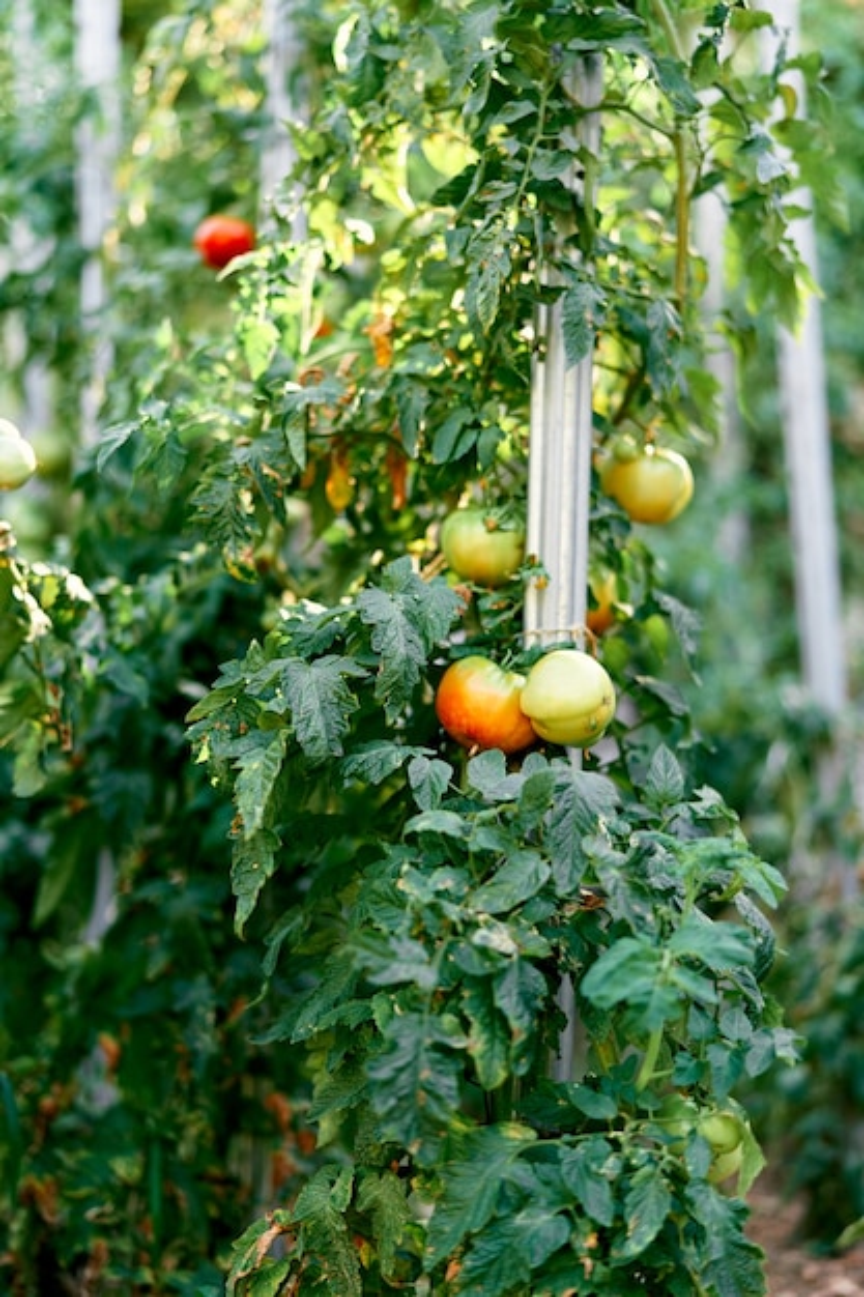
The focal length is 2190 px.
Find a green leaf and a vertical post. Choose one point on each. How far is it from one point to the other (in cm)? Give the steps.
Green leaf: at (405, 628), depth ≈ 148.0 cm
Vertical post: at (558, 487), depth ≈ 161.0 cm
Gap in the image plane ≈ 15.3 cm
Depth gap = 161.0 − 148.0 = 13.0 cm
Total distance = √(gap in the image plane² + depth gap²) = √(15.3² + 13.0²) = 20.1 cm
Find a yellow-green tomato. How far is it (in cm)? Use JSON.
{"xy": [568, 697], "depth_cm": 148.2}
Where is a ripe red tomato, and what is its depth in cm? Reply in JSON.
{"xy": [483, 705], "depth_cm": 152.8}
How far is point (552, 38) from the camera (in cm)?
154.7
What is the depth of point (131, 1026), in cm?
203.7
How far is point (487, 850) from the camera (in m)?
1.431
